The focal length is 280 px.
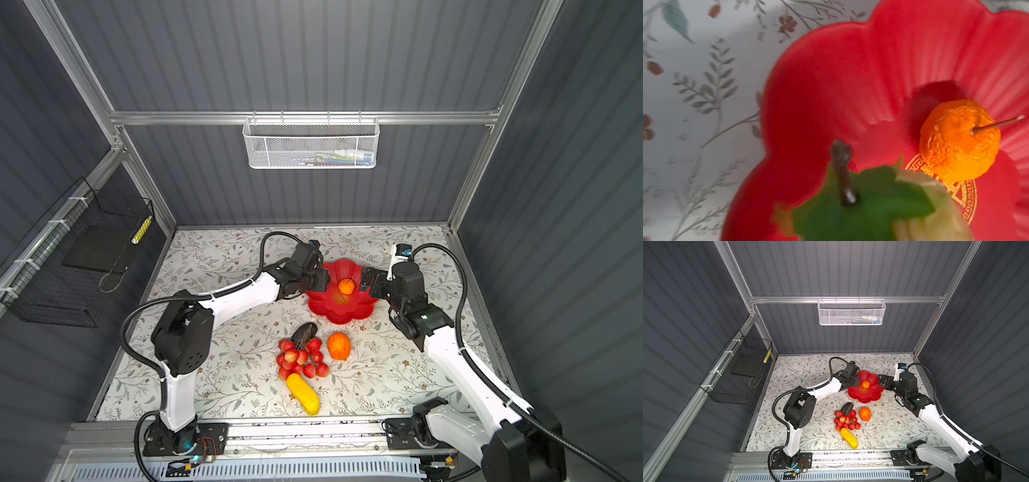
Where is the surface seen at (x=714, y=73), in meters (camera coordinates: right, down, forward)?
(-0.076, -0.030, 0.201)

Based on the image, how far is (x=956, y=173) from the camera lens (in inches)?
6.71

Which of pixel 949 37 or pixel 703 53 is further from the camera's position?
pixel 703 53

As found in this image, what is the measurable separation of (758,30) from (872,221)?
6.81 inches

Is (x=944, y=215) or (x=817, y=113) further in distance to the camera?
(x=817, y=113)

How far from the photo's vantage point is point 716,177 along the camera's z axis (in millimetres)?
192

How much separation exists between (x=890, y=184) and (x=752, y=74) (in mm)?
153

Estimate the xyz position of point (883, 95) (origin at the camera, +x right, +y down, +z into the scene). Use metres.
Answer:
(0.035, -0.016, 0.197)

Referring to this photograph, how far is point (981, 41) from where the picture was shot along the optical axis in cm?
18.2

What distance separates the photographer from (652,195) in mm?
189

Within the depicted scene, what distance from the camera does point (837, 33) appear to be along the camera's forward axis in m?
0.160

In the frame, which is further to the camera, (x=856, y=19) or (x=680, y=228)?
(x=856, y=19)

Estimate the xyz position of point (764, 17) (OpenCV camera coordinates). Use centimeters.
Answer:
(-4.9, -6.9, 20.9)

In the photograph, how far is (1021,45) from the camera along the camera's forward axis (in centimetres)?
17.7

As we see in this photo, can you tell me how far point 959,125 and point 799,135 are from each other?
0.095m

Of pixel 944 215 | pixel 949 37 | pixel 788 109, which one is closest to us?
pixel 944 215

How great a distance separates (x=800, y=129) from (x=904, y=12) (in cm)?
9.2

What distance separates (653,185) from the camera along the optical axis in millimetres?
190

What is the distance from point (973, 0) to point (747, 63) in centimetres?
15.7

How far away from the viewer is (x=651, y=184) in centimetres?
19.0

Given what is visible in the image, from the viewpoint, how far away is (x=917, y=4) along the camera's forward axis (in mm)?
170

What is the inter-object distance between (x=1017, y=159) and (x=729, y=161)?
20.6cm

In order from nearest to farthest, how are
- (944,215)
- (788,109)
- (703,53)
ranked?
(944,215), (788,109), (703,53)
